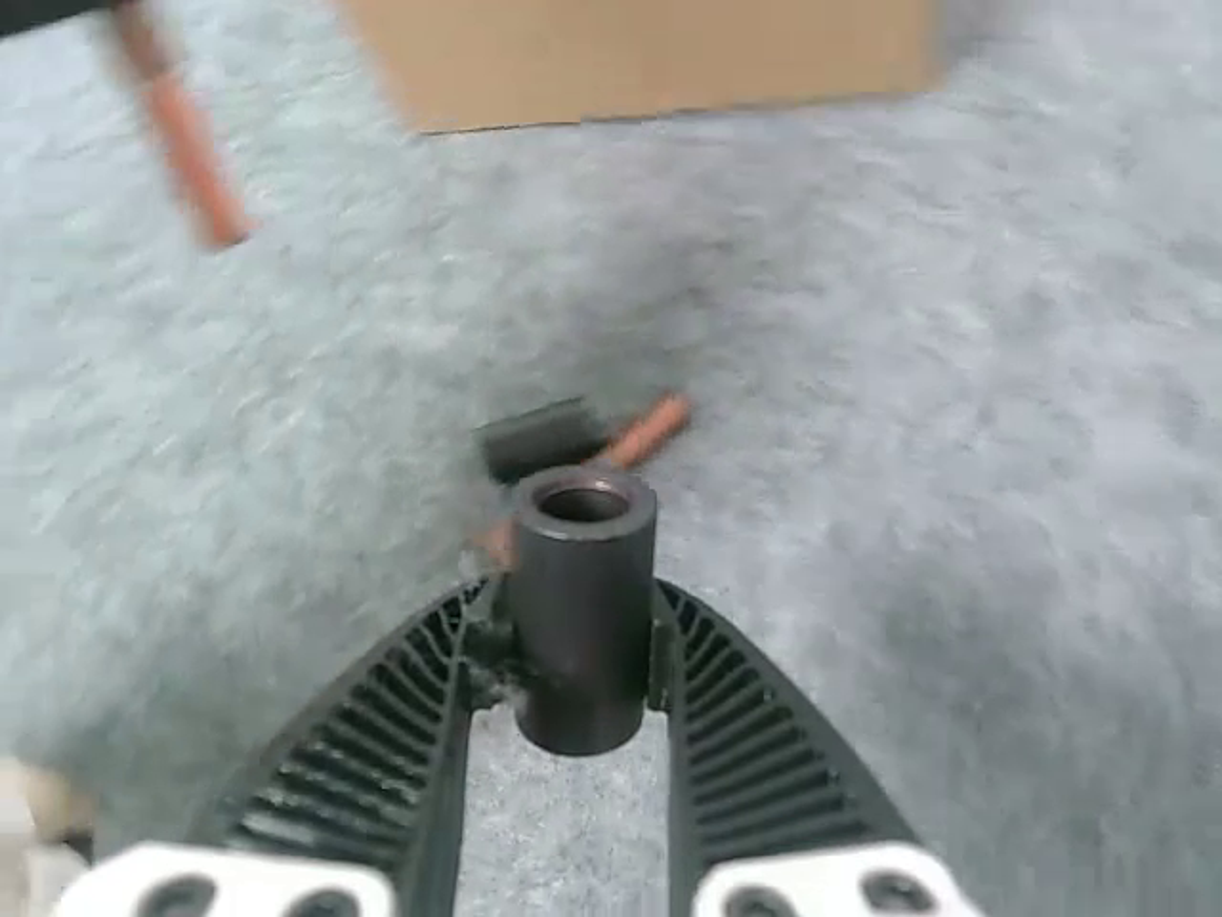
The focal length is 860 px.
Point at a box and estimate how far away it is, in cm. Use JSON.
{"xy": [468, 65], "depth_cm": 29.4}
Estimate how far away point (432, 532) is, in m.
0.26
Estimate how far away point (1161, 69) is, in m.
0.28
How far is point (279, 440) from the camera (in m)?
0.28
